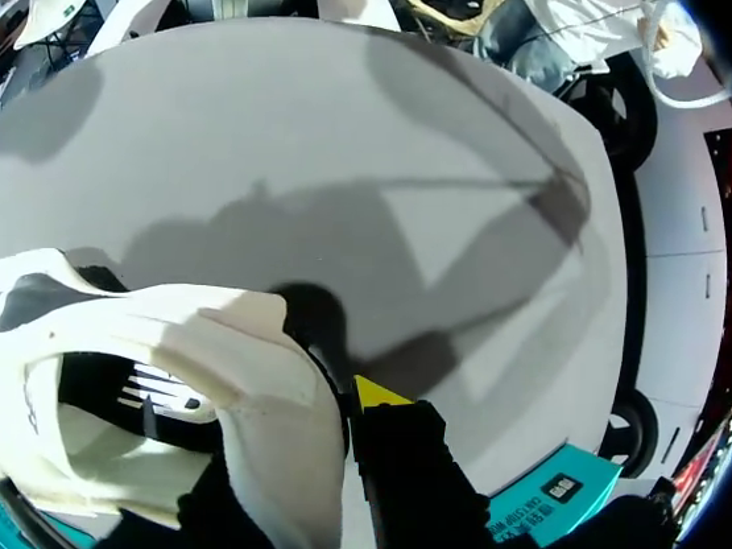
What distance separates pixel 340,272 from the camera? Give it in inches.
8.3 inches

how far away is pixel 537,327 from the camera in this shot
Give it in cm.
28.8 centimeters

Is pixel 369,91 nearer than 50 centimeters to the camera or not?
yep

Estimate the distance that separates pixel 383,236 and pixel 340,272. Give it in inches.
1.8 inches

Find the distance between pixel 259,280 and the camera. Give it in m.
0.191 meters

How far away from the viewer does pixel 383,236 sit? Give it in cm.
22.4 centimeters

